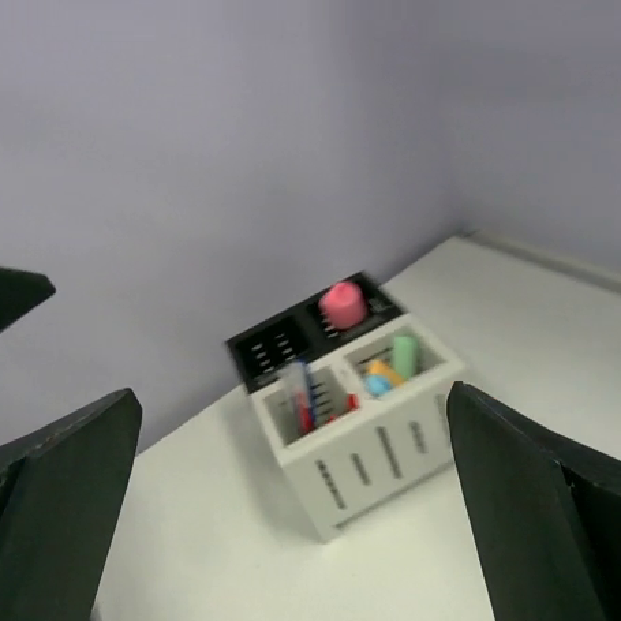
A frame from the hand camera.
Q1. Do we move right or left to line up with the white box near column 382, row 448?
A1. right

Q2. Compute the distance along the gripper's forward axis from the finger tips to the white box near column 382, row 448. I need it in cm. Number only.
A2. 15.3

